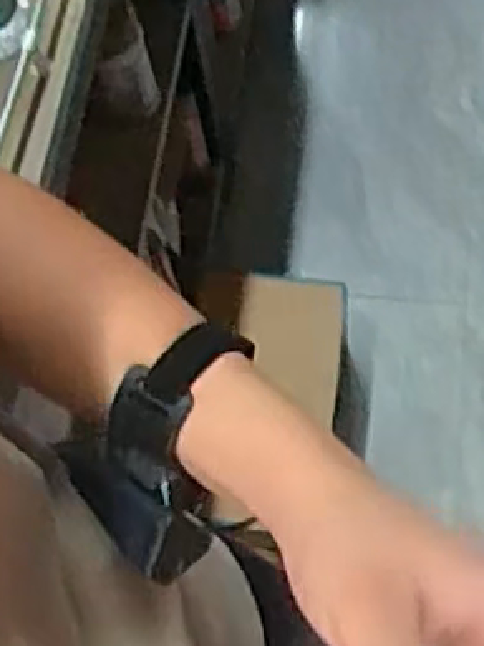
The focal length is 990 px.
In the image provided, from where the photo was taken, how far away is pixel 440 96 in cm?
185.0

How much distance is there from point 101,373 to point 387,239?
4.481 feet

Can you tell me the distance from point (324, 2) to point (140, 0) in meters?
0.694

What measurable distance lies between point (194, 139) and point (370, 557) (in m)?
1.322

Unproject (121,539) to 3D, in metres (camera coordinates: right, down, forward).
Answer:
(-0.051, 0.092, 0.430)

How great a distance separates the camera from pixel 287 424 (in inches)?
15.75

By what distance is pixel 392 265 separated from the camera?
1.719m

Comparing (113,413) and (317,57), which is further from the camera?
(317,57)

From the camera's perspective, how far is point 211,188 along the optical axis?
1661 millimetres

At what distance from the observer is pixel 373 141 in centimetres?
184.9

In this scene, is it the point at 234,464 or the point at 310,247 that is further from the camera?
the point at 310,247

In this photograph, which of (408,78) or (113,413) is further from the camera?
(408,78)

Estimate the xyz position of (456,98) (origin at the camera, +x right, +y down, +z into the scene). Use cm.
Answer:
(40.8, -42.7, 184.2)

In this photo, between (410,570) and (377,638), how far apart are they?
26mm

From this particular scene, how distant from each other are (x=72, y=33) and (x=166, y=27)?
1.882ft

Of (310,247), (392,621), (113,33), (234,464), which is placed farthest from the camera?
(310,247)

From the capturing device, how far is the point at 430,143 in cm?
181.8

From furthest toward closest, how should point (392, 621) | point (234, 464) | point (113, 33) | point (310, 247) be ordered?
point (310, 247)
point (113, 33)
point (234, 464)
point (392, 621)

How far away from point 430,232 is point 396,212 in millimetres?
74

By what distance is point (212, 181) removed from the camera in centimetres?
167.1

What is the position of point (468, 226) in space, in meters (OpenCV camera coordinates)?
(0.404, -0.173, 1.737)

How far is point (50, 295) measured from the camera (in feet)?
1.433

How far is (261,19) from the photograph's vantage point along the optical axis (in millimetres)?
2002
